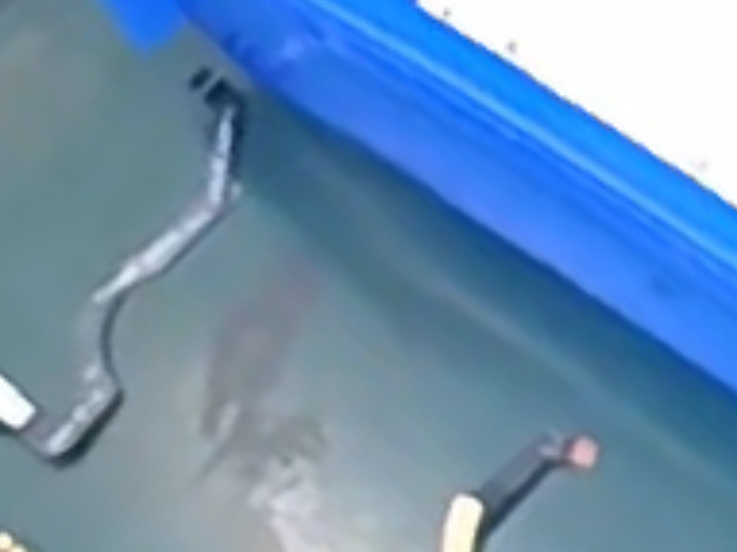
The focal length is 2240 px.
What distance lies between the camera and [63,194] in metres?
0.30

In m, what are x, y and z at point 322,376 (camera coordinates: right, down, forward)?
(-0.006, 0.012, 0.281)

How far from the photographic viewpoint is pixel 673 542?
0.858 ft

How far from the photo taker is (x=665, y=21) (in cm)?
28.7

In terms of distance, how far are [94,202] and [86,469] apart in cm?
3.6

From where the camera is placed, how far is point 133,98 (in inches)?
11.83

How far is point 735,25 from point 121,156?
0.08 meters

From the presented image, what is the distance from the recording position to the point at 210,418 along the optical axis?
0.28 metres

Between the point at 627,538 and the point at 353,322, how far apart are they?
0.04 metres

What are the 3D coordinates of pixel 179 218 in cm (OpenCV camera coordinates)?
(-2.4, -0.8, 29.3)

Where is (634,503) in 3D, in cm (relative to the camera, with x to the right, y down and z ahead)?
(3.1, 2.7, 26.5)

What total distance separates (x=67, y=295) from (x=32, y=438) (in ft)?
0.06

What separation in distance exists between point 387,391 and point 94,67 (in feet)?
0.21

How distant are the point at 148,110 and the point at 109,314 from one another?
0.094 feet

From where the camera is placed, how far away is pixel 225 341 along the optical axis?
285 mm

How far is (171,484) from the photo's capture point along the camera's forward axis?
0.28 m

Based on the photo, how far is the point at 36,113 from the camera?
30.5 centimetres

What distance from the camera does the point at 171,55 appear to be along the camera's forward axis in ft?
0.98
